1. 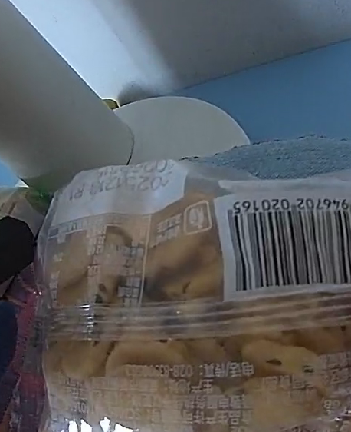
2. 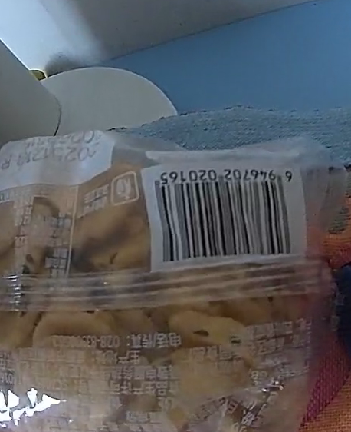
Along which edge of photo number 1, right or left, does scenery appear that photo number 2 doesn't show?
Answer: left
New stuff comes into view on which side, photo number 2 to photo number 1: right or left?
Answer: left
